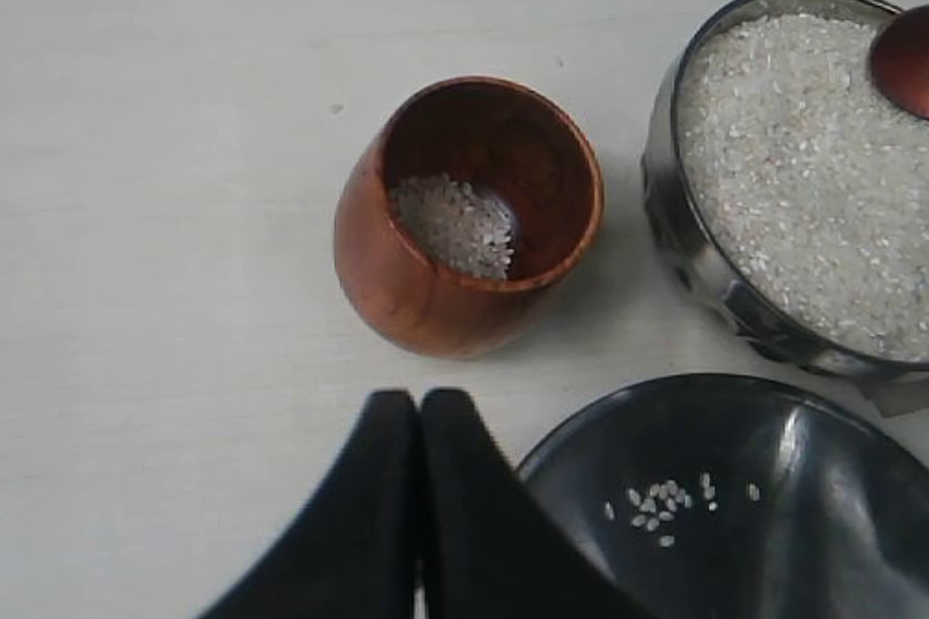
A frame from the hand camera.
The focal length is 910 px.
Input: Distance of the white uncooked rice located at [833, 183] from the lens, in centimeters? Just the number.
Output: 30.2
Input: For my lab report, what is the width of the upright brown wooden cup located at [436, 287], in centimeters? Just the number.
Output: 8.5
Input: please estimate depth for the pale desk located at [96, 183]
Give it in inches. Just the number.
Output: 12.1
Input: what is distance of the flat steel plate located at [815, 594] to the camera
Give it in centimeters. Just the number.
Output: 30.2
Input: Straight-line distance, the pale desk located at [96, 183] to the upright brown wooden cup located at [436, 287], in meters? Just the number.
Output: 0.134
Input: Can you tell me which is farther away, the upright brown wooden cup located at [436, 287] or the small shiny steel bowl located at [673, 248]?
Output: small shiny steel bowl
